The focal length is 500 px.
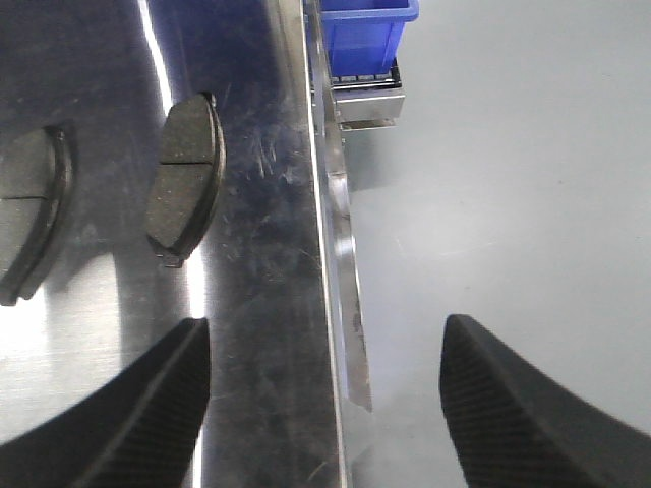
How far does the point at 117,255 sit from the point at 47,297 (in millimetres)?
44

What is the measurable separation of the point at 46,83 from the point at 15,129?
1.47 inches

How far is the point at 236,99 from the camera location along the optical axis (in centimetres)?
31.1

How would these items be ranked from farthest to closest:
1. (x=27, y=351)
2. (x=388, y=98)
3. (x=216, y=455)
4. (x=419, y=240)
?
1. (x=419, y=240)
2. (x=388, y=98)
3. (x=27, y=351)
4. (x=216, y=455)

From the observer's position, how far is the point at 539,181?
3.718ft

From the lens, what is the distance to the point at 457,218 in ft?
3.36

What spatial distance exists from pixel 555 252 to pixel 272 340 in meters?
0.85

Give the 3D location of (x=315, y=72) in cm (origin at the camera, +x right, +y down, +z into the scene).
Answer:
(-0.6, -10.1, 32.3)

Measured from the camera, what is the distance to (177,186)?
28.3cm

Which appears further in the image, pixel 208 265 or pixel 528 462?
pixel 208 265

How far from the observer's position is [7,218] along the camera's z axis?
0.29 metres

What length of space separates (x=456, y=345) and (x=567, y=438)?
42 millimetres

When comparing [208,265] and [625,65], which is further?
[625,65]

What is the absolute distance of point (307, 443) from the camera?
242mm

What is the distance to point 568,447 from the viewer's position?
6.4cm

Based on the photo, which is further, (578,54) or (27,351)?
(578,54)

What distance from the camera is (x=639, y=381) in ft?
2.92

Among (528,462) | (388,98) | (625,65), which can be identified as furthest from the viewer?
(625,65)

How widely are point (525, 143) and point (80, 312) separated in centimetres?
109.5

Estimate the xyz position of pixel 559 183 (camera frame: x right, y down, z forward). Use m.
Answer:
(0.502, -0.099, 1.080)

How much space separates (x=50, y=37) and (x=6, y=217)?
0.466 feet

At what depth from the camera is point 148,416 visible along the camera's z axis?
0.259 ft

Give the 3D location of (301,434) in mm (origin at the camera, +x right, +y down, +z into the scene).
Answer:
(-11, 99, 243)
